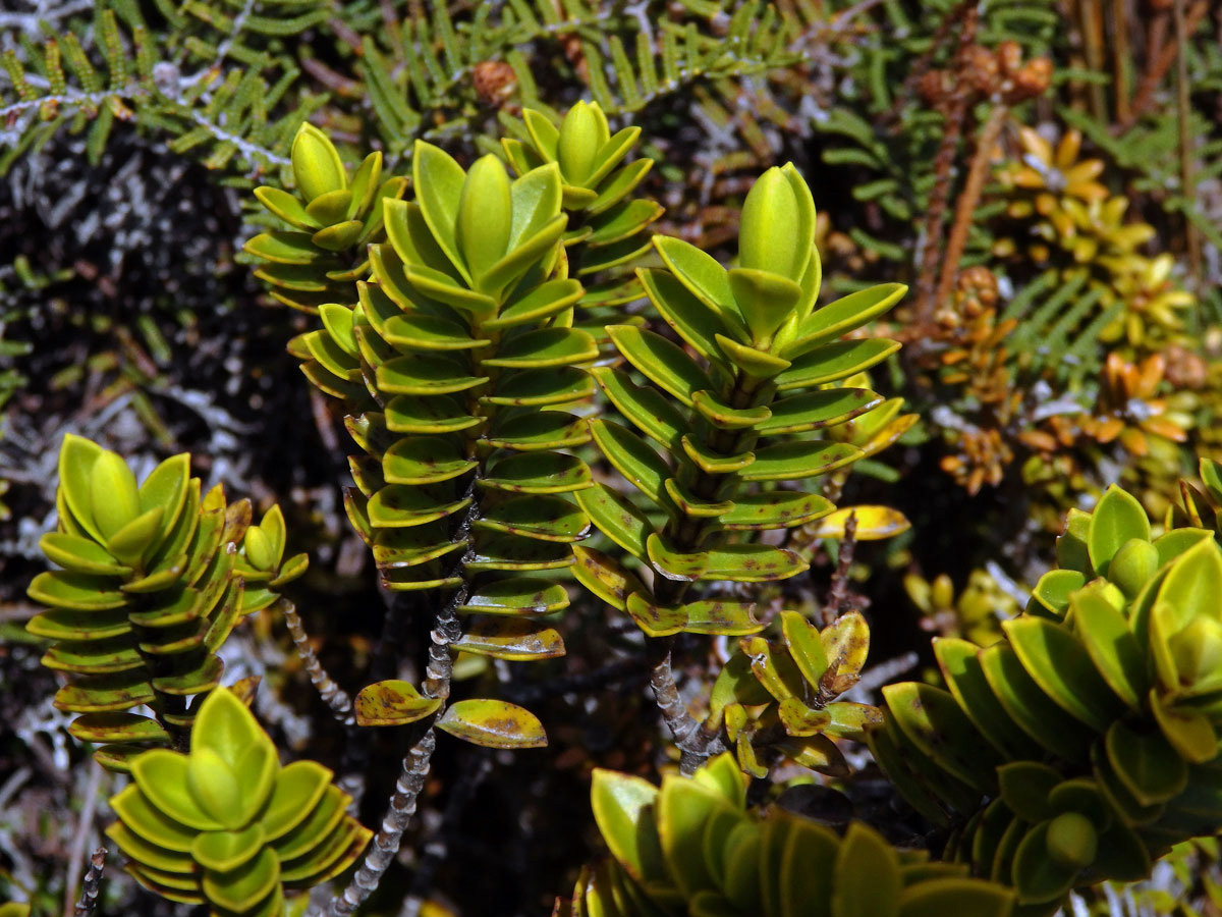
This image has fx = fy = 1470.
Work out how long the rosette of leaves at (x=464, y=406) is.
7.7 cm

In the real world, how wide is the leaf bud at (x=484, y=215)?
0.7 cm

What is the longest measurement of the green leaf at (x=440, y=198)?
1.9 cm

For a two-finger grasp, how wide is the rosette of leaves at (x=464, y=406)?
3.5 cm

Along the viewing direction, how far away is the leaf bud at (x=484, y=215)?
17.9 cm

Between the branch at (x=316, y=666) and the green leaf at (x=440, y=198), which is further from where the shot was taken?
the branch

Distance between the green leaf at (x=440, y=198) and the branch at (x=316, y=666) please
8.2 cm

